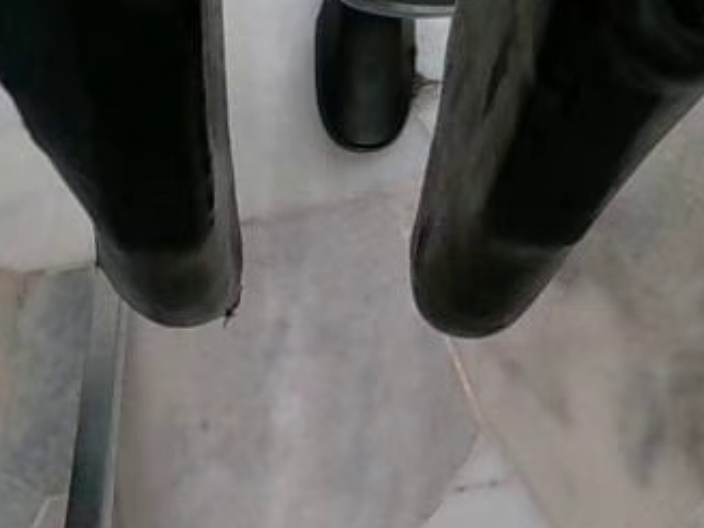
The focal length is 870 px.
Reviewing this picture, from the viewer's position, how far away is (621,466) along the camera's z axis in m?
0.67

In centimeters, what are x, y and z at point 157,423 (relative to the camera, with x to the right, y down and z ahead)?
(-14.6, 12.0, 63.9)

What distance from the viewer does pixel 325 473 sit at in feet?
2.13

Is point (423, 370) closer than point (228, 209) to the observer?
No

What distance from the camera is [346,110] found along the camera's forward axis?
0.63m

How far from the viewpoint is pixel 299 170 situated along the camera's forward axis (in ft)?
2.16

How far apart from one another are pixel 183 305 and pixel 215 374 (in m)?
0.57

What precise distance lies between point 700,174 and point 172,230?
66.7 centimetres

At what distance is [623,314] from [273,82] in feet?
1.04

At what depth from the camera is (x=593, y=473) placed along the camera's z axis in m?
0.66

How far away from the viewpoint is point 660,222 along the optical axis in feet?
2.21

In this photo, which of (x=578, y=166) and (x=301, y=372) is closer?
(x=578, y=166)

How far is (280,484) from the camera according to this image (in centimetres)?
64.5

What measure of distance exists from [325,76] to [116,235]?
0.57 m

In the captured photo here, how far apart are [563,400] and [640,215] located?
0.15 metres

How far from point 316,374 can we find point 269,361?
0.04 metres

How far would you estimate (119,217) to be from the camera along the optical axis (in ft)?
0.23

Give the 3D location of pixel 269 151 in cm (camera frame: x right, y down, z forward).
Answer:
(-6.2, -8.3, 65.8)

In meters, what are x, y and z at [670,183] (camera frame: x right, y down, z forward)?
(0.240, -0.059, 0.677)

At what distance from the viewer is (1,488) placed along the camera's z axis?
624 mm
